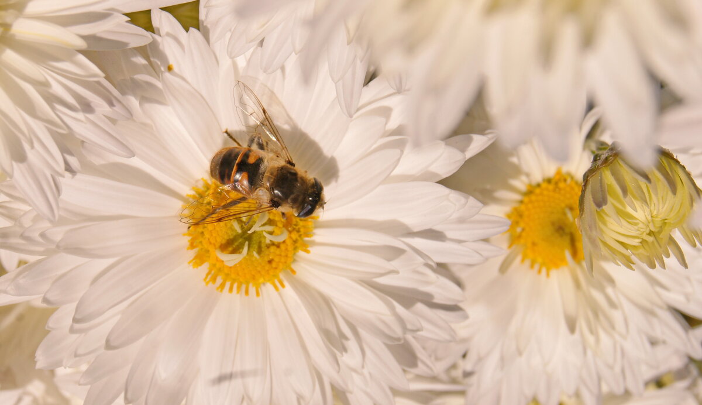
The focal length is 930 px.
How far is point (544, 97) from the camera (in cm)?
7.6
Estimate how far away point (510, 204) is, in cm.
11.2
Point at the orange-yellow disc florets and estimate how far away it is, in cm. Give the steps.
Pixel: (246, 245)
Edges: (185, 233), (308, 252)
Apparent size = √((308 - 185)² + (252 - 233)²) = 124 px
Physical size ≈ 1.4 cm
Depth = focal length · physical size / apparent size = 930 · 1.4 / 124 = 10.5 cm
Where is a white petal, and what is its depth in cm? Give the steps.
Pixel: (123, 236)
Edges: (57, 245), (183, 231)
Apparent size = √((183 - 57)² + (245 - 231)²) = 127 px
Physical size ≈ 1.3 cm
Depth = focal length · physical size / apparent size = 930 · 1.3 / 127 = 9.5 cm
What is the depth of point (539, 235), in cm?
11.2
